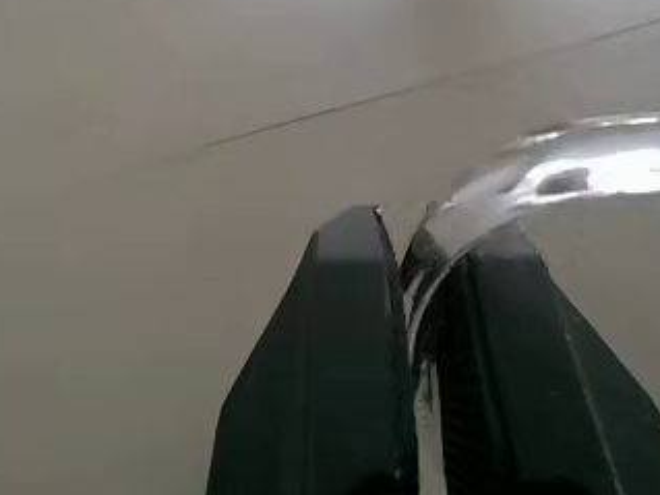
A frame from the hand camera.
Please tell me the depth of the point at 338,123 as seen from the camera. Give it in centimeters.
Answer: approx. 25.2 centimeters
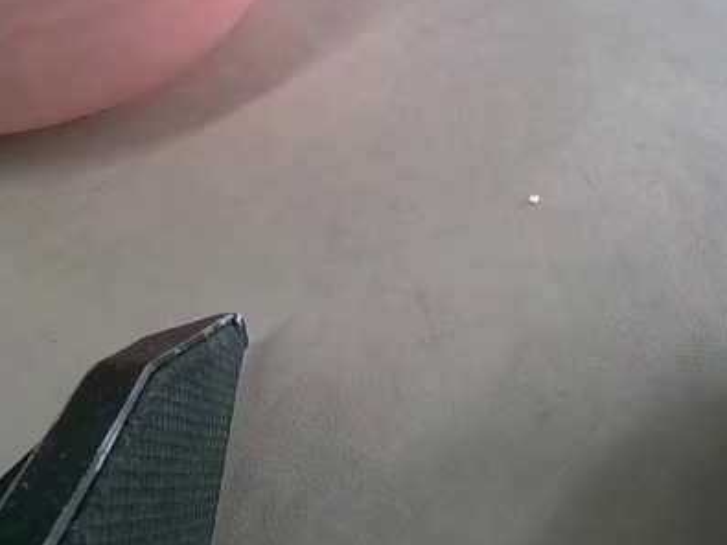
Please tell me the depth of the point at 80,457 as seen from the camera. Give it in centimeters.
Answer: approx. 6.5 centimeters
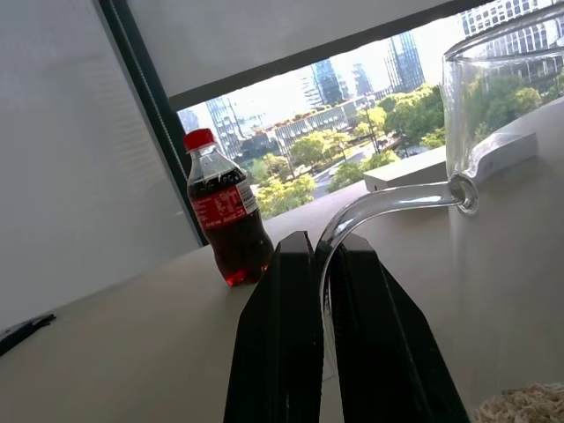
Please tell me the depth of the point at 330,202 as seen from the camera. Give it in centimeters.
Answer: approx. 64.3 centimeters
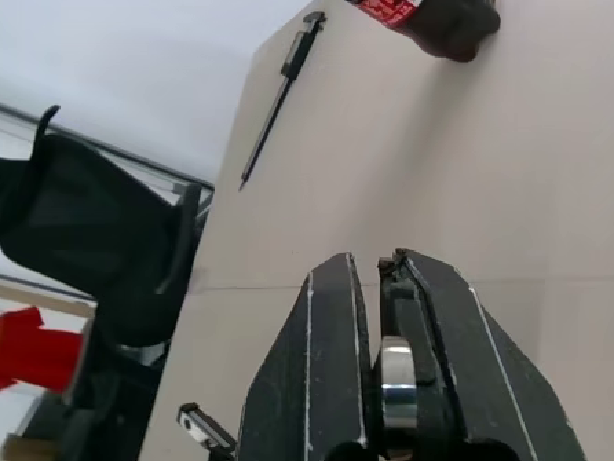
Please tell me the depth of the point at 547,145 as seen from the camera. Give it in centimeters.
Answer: approx. 30.1 centimeters
